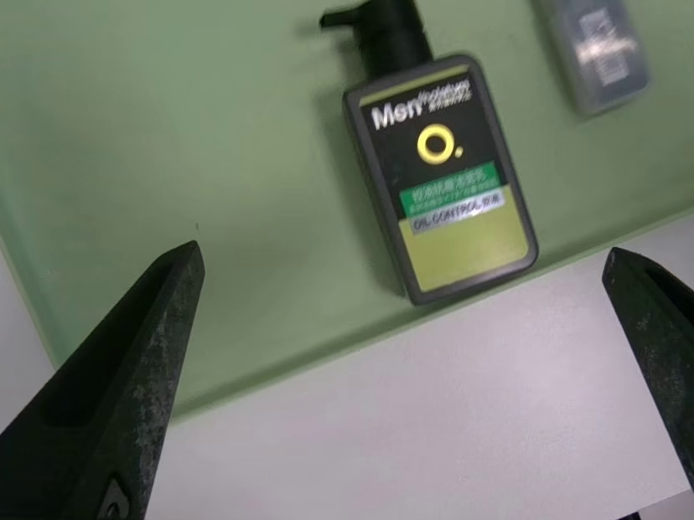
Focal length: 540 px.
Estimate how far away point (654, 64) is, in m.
0.27
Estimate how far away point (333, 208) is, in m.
0.27
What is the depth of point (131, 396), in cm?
8.3
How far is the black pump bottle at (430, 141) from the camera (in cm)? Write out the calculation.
True size ≈ 6.1 cm
Endpoints: (364, 163), (497, 120)
Size in pixels = √((497 - 364)² + (163 - 120)²) = 140 px
Depth = focal length × true size / size in pixels = 540 × 6.1 / 140 = 23.5 cm
